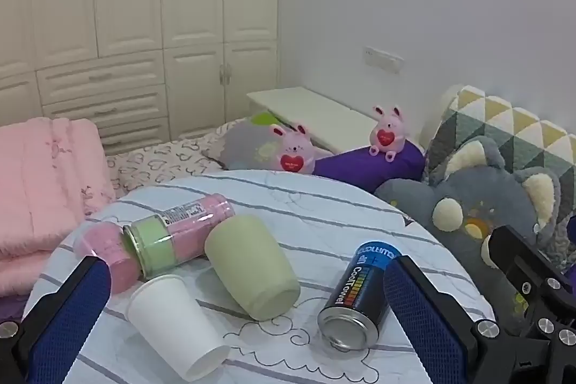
Q: Set the gripper width for the pale green cup at (247, 259): how wide is it? Report lengths in centimeters. Leave out the unit.
A: 7.1
Q: Is it the small pink cup at (101, 240) or the white paper cup at (164, 312) that's closer to the camera?
A: white paper cup
Q: How long is the pale green cup at (247, 259) in reality? Report lengths in centimeters. Leave out the unit.
A: 12.0
Q: distance from camera to the pale green cup at (247, 259)? Report lengths in centimeters. Leave out the unit.
A: 32.7
